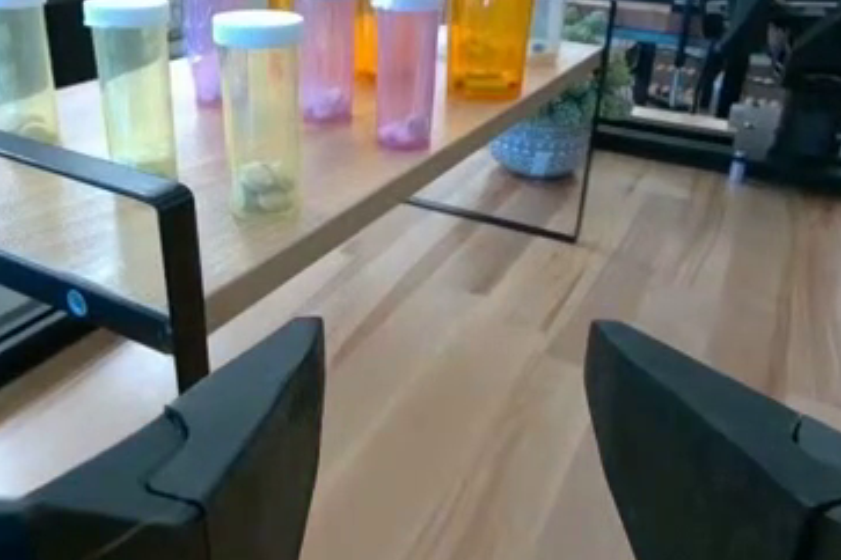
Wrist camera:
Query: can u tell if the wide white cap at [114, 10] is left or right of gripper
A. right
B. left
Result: B
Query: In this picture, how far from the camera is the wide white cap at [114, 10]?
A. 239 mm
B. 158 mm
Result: A
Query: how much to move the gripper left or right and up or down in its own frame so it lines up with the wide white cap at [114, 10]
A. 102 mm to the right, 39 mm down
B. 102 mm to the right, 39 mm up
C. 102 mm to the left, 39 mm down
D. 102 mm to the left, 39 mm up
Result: D
